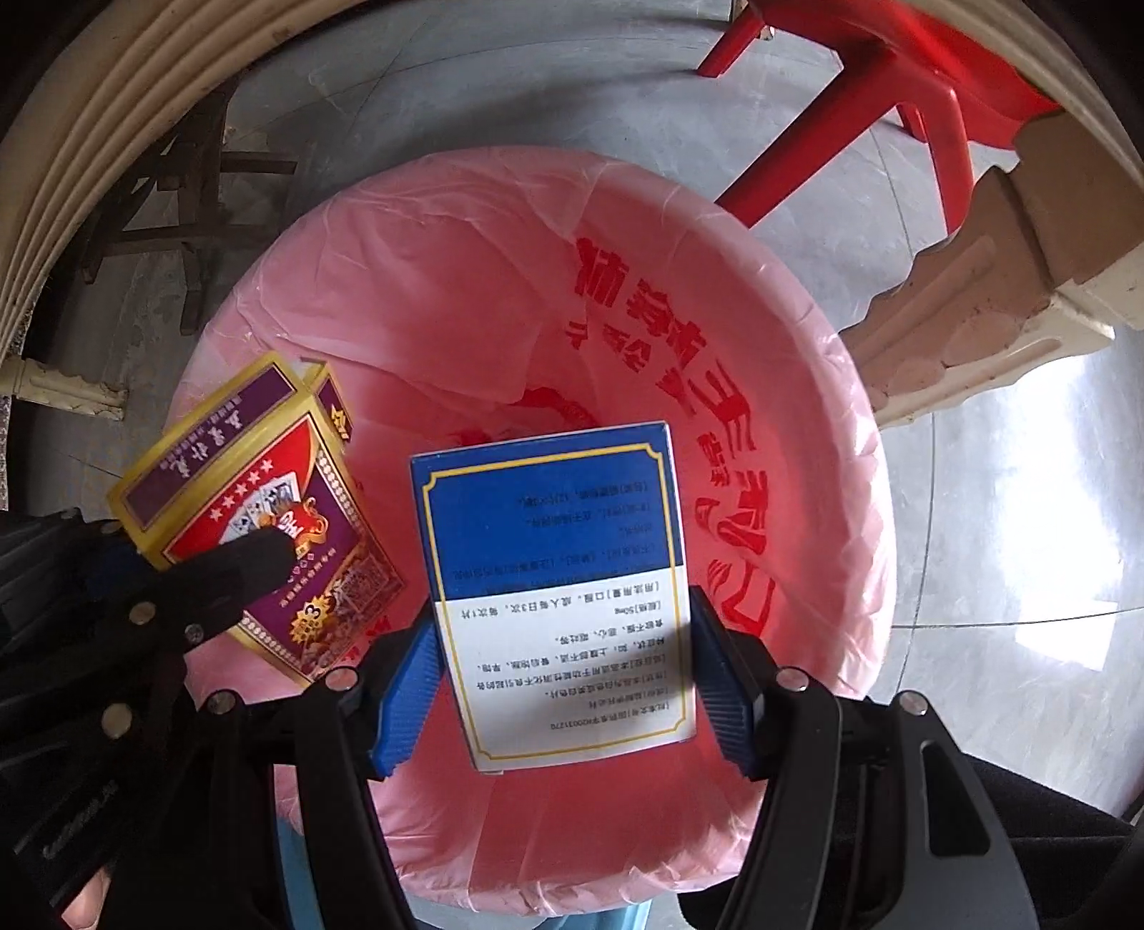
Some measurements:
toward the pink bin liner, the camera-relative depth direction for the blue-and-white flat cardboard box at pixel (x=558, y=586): farther
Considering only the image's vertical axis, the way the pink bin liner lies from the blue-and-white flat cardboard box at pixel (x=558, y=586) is up.
